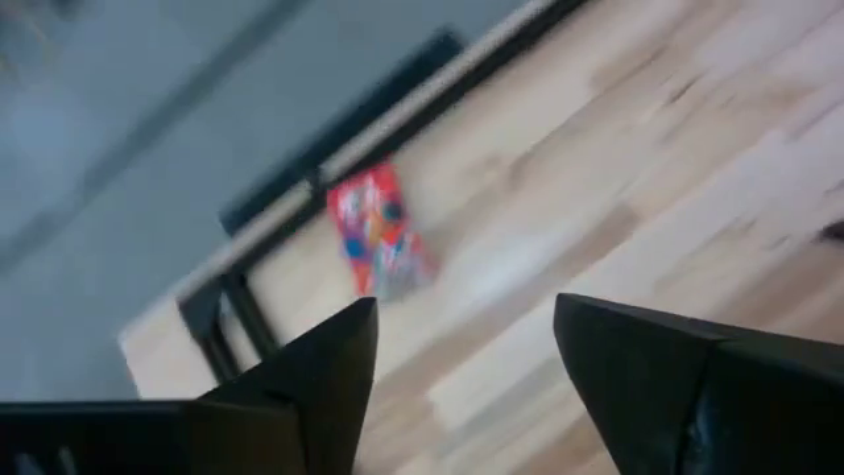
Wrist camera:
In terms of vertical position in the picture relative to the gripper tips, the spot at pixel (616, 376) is further down.
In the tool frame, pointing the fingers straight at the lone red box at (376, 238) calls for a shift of 6.0 centimetres left and 8.7 centimetres down.
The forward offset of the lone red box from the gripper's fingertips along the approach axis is 30.6 centimetres.
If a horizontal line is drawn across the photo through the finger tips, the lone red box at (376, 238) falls above it.
